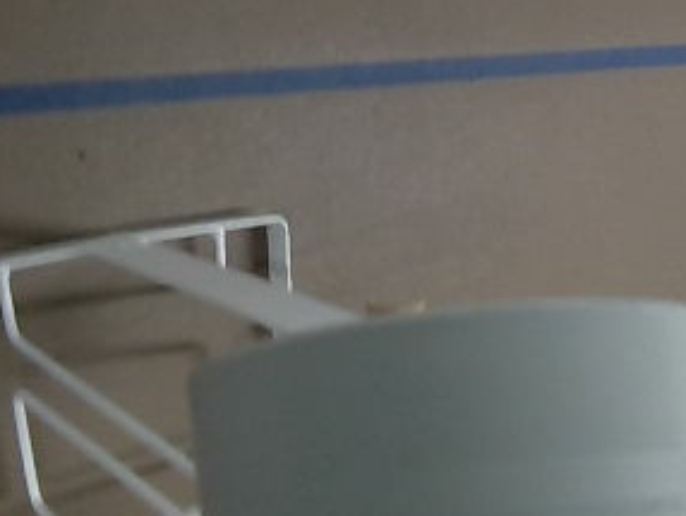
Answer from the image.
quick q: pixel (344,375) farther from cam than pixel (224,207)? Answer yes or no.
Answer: no
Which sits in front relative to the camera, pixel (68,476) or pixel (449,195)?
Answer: pixel (68,476)
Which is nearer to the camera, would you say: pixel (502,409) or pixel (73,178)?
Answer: pixel (502,409)
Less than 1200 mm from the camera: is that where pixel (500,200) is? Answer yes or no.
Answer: yes
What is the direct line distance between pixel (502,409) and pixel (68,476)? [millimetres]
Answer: ~311 mm
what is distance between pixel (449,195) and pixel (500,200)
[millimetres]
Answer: ~29 mm
